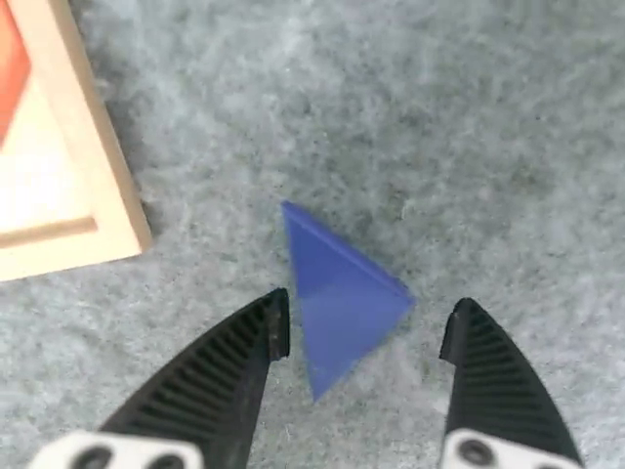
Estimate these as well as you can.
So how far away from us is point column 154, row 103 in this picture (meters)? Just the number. 0.122
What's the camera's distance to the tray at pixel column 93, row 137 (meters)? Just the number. 0.119
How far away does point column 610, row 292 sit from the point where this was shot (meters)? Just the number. 0.148
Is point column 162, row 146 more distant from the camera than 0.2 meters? No
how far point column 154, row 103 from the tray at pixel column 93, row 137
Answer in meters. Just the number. 0.019
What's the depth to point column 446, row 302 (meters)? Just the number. 0.147
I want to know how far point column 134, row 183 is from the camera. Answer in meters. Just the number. 0.130
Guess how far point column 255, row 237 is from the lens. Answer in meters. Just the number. 0.137
